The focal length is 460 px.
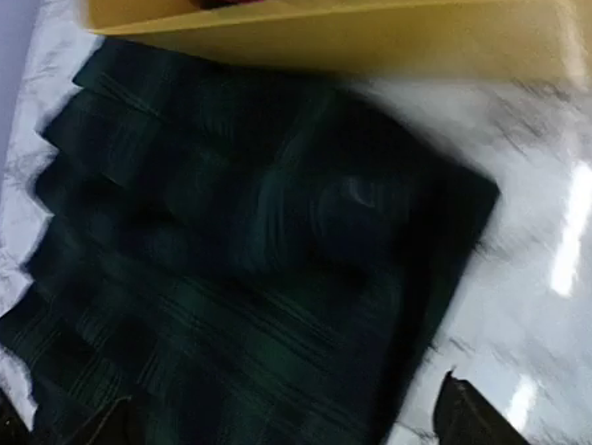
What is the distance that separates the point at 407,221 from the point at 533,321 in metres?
0.07

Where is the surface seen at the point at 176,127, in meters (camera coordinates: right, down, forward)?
(-0.074, -0.059, 0.273)

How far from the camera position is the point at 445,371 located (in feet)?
0.67

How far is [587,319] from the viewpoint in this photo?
167mm

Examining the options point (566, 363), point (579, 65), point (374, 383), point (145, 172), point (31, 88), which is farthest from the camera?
point (31, 88)

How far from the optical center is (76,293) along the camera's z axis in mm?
363

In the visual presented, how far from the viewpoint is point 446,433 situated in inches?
3.60

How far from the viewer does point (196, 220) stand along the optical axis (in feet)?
0.81

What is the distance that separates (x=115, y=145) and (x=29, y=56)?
0.47 metres

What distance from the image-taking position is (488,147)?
0.651 feet

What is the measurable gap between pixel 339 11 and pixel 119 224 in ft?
0.74

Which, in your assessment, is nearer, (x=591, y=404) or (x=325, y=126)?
(x=591, y=404)

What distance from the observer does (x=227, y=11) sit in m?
0.14

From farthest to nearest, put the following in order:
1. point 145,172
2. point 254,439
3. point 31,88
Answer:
point 31,88
point 145,172
point 254,439

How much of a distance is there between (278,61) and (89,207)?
191 mm

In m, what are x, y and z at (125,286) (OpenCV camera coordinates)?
(-0.130, 0.051, 0.331)

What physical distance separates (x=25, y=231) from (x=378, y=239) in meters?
0.53

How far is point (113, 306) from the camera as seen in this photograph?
13.26 inches

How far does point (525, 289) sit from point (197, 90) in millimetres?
210

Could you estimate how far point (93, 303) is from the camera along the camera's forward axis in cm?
34.9

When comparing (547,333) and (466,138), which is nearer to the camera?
(547,333)

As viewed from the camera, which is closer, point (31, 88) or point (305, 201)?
point (305, 201)

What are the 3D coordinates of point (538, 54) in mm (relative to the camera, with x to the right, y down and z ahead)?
(87, -58, 140)
